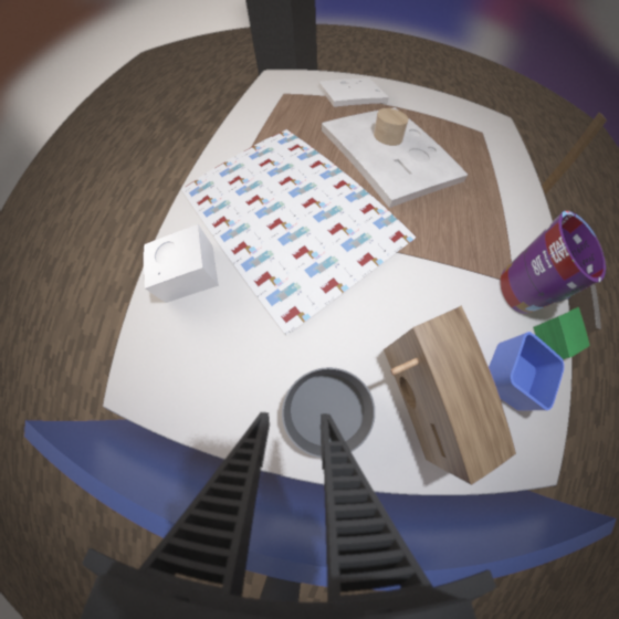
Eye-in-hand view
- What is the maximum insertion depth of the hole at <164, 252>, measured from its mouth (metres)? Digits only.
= 0.004
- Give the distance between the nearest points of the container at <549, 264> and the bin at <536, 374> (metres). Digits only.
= 0.046
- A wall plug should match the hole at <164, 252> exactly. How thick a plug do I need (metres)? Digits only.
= 0.031
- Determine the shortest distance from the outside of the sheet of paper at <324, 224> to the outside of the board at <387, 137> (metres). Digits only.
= 0.005
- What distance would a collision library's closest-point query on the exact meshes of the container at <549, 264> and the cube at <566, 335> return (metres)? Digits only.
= 0.017
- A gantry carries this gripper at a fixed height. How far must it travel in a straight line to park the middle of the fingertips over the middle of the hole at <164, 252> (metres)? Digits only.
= 0.234
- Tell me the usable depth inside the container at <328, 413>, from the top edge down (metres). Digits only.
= 0.042
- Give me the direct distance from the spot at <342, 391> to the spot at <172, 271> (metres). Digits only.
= 0.228
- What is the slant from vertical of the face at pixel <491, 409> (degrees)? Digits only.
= 90
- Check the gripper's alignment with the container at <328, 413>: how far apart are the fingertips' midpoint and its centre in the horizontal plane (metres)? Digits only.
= 0.020
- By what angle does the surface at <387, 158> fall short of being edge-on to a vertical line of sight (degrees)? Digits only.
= 90
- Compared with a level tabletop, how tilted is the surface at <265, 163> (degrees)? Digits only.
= 0
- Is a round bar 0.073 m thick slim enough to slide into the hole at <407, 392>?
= no
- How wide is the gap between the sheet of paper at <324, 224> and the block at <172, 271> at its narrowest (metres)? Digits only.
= 0.008
